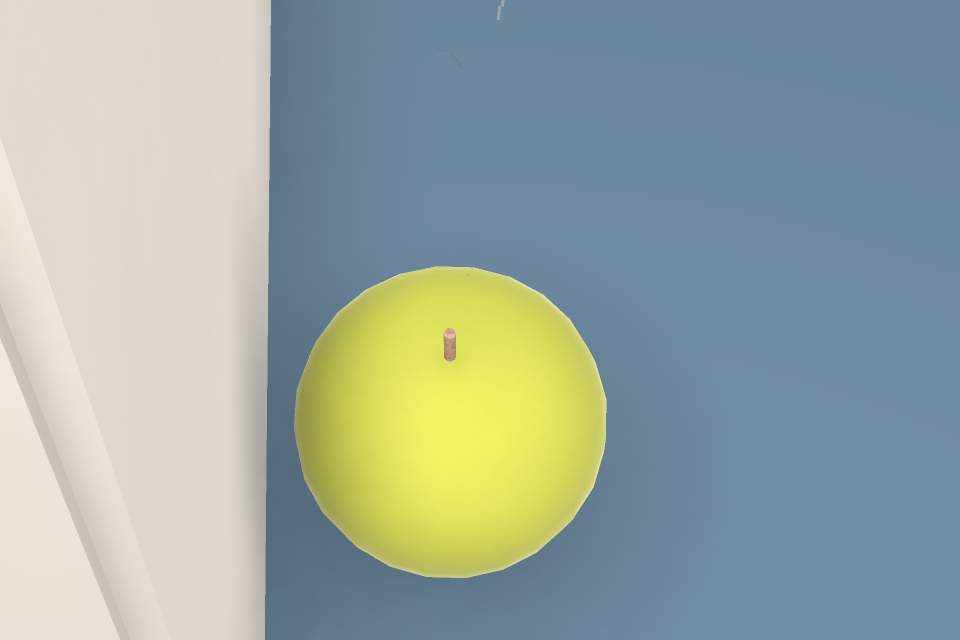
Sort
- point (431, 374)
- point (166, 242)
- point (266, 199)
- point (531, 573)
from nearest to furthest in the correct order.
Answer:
point (166, 242), point (431, 374), point (531, 573), point (266, 199)

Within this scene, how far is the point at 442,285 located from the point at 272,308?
76mm

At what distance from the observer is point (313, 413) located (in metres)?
0.473

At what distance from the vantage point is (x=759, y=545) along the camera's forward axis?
512 mm

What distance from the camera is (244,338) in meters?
0.469

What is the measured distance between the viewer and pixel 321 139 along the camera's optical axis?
0.562 metres

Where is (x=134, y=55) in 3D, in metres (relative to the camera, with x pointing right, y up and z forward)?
(-0.047, 0.036, 0.302)

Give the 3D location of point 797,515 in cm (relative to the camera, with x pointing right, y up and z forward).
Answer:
(7.3, -4.5, 51.5)

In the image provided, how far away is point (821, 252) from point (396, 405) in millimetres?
138

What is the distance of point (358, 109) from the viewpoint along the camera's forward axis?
0.567 m

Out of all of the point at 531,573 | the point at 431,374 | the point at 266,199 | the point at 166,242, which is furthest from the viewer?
the point at 266,199

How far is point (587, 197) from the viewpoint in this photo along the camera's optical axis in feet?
1.820

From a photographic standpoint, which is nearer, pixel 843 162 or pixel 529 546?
pixel 529 546

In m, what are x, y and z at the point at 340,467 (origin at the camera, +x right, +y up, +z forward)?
(-0.029, -0.031, 0.467)

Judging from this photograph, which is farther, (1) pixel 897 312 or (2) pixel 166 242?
(1) pixel 897 312

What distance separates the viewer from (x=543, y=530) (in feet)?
1.556

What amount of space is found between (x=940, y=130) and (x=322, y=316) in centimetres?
16.3

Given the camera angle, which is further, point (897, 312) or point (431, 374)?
point (897, 312)

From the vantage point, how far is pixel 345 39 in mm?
577

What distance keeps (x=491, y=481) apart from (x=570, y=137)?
131 mm

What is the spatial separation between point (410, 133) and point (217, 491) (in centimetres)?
18.3

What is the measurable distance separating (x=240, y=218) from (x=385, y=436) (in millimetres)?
55

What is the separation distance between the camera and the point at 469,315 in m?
0.469
